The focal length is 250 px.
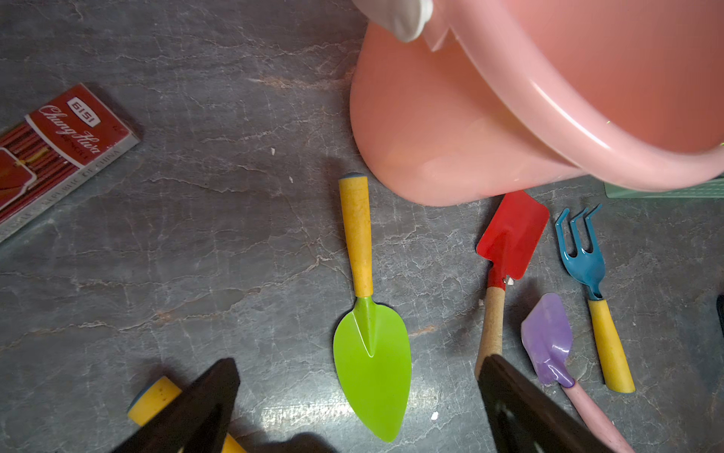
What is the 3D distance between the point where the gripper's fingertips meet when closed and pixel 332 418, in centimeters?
16.4

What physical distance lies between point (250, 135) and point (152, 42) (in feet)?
0.344

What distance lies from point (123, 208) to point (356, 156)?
0.197 meters

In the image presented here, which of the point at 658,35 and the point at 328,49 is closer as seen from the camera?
the point at 658,35

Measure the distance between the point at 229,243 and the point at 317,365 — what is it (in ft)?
0.405

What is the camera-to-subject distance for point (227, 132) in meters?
0.224

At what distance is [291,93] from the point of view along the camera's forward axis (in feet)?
0.808

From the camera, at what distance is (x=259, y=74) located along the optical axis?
0.786ft

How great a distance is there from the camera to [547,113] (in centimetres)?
8.1

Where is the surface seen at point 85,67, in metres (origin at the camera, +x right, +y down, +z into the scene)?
(-0.215, -0.116, 0.199)

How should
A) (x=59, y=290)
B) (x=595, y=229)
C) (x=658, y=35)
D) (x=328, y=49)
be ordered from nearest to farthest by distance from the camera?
(x=658, y=35) < (x=59, y=290) < (x=328, y=49) < (x=595, y=229)

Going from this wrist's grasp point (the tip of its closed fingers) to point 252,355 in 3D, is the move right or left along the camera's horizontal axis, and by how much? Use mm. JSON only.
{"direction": "left", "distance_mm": 87}

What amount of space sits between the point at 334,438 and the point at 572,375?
292 millimetres

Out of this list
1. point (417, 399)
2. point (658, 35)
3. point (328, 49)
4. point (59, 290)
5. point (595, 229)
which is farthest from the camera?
point (595, 229)

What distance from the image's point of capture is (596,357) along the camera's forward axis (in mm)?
322

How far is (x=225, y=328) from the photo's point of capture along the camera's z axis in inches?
8.04

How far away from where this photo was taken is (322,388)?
0.220m

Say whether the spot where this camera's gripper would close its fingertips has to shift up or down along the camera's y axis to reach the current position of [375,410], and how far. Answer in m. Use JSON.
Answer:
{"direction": "down", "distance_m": 0.104}

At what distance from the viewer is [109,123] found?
0.609ft

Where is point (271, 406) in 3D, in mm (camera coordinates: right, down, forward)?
(-71, 138, 207)

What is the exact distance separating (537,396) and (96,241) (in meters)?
0.272

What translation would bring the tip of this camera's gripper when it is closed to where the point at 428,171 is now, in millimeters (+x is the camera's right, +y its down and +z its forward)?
(49, -86, 83)

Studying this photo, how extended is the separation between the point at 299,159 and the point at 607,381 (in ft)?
1.451

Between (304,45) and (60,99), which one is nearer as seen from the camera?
(60,99)

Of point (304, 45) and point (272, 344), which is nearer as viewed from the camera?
point (272, 344)

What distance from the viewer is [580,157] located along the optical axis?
0.090m

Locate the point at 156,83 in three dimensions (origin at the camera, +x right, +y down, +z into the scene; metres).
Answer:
(-0.170, -0.111, 0.213)
